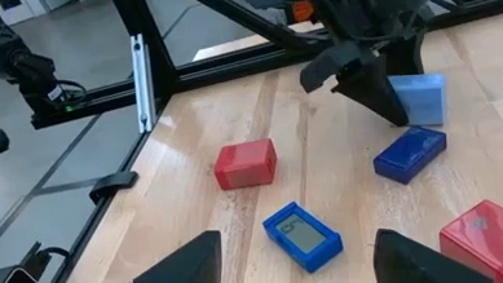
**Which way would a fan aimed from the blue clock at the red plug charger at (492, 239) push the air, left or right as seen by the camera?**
right

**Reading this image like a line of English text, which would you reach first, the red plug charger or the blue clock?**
the blue clock

